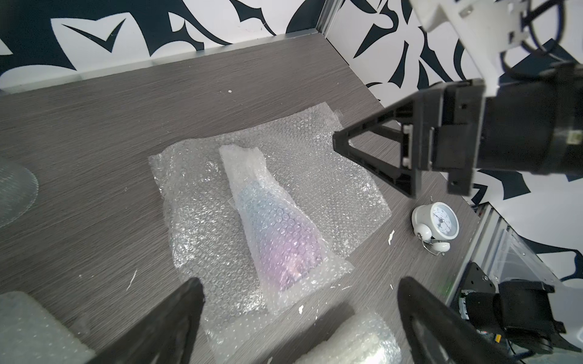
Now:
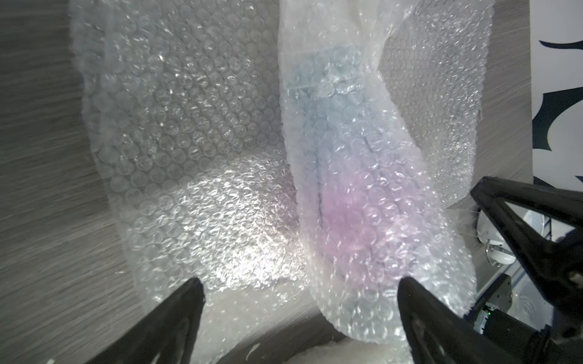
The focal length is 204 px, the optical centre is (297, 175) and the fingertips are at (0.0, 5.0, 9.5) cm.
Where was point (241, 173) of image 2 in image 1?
[236, 248]
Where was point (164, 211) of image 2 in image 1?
[202, 277]
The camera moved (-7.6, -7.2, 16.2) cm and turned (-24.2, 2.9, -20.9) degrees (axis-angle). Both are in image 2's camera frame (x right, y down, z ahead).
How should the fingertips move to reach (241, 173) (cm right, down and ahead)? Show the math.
In image 1: (236, 248)
Lens distortion: small, but non-square pixels can throw off triangulation
Estimated depth: about 16.4 cm
Right of the camera = (x - centre x) * depth / focal length = (241 - 297) * 16.4 / 204 = -4.5 cm
Down from the camera = (y - centre y) * depth / focal length = (173 - 175) * 16.4 / 204 = -0.2 cm
From the fingertips = (right, down, depth) - fingertips = (-4.5, -0.2, 16.4) - (0.0, 5.0, 9.5) = (-4.5, -5.2, 6.9) cm
Between the fingers? no
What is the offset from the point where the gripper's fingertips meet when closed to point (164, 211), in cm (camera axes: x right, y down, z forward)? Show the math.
In image 1: (202, 277)
Lens distortion: small, but non-square pixels can throw off triangulation
Estimated depth: about 14.4 cm
Right of the camera = (x - centre x) * depth / focal length = (164 - 297) * 14.4 / 204 = -9.4 cm
Down from the camera = (y - centre y) * depth / focal length = (211 - 175) * 14.4 / 204 = 2.5 cm
From the fingertips = (right, down, depth) - fingertips = (-9.4, 2.5, 14.4) - (0.0, 5.0, 9.5) = (-9.4, -2.5, 4.9) cm
Between the fingers? no
